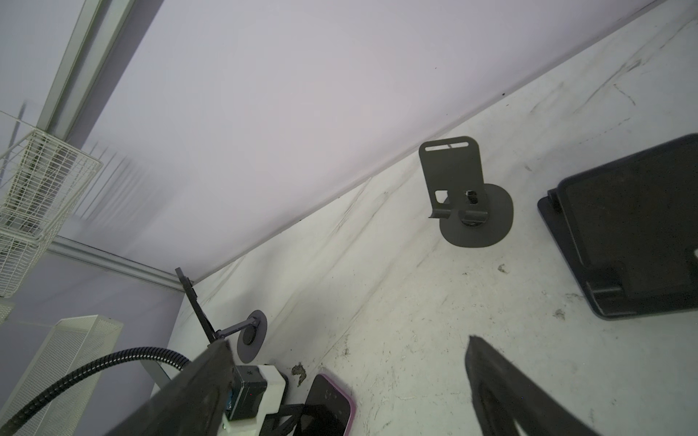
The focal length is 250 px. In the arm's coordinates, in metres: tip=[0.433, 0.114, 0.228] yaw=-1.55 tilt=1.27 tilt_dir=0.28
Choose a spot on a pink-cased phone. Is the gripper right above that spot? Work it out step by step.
Pink-cased phone: at (328, 403)
Going straight down, the gripper lands at: (490, 396)
Gap right in the image ≈ -0.181 m
Gap up in the image ≈ 0.004 m
Image right, in the arm's axes = (cos(yaw), sin(yaw)) = (cos(-1.55), sin(-1.55)) = (0.021, -1.000)
Image up, in the arm's axes = (-sin(yaw), cos(yaw)) = (1.000, 0.021)
Move = gap right × image right + gap up × image up = -0.181 × (0.021, -1.000) + 0.004 × (1.000, 0.021) = (0.000, 0.181) m
Goal = tip + move = (0.433, 0.114) + (0.000, 0.181) = (0.433, 0.295) m
Distance to move = √(0.000² + 0.181²) = 0.181 m
Lined up (within 0.02 m)? 0.181 ≥ 0.02, so no
